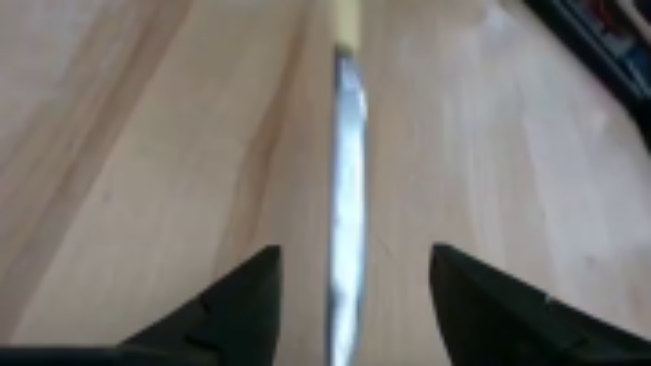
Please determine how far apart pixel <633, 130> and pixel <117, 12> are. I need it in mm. 601 millimeters.
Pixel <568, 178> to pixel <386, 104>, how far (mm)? 195 millimeters.
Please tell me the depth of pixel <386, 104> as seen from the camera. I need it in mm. 208 millimeters.
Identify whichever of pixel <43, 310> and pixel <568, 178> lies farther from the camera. Pixel <568, 178>.
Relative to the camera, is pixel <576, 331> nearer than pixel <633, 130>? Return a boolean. True
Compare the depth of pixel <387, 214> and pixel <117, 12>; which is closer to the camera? Pixel <117, 12>.
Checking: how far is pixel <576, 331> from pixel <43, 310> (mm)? 103 millimeters.
